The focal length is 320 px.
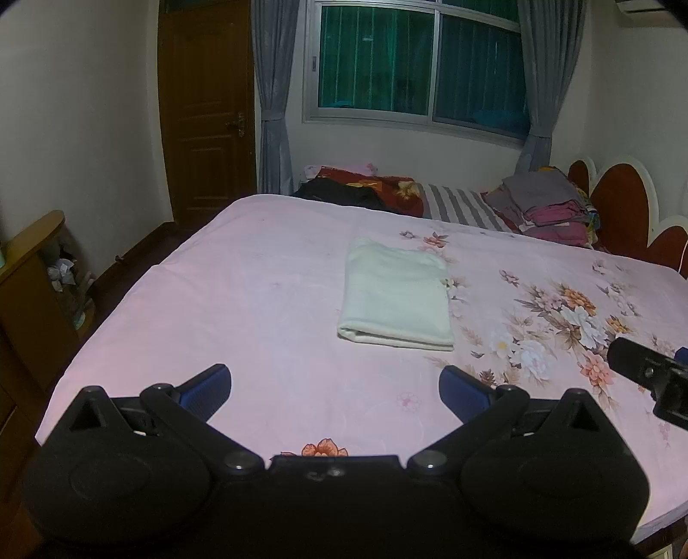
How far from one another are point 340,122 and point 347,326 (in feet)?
6.444

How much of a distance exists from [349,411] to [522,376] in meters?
0.275

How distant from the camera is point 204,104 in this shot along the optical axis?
1951 millimetres

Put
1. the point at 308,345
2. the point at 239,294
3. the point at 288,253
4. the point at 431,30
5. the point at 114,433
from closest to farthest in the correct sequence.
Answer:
1. the point at 114,433
2. the point at 308,345
3. the point at 239,294
4. the point at 288,253
5. the point at 431,30

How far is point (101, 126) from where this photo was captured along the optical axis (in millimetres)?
1537

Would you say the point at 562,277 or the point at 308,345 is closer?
the point at 308,345

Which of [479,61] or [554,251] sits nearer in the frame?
[554,251]

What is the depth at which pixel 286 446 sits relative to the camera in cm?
32.6

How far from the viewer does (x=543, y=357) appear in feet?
1.490

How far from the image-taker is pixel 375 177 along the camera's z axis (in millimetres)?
1794

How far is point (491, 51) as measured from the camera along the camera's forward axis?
1570 millimetres

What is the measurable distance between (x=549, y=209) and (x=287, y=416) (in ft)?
5.887

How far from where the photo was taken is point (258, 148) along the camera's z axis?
7.002 ft

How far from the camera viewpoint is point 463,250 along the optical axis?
29.13 inches

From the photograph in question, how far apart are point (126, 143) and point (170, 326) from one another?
2.251 metres

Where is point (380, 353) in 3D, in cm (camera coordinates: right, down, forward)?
(6.3, 9.0, 45.9)

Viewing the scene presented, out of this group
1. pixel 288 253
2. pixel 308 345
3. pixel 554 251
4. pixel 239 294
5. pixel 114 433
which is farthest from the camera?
pixel 554 251

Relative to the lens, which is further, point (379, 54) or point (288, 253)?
point (379, 54)

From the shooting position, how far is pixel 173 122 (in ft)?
6.702

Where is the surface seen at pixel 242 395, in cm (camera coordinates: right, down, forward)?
(-12.0, 13.0, 37.7)

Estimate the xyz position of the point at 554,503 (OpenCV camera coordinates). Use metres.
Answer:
(0.040, 0.039, 0.039)

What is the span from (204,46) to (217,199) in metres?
1.271

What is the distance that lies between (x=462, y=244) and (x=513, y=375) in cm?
42.6
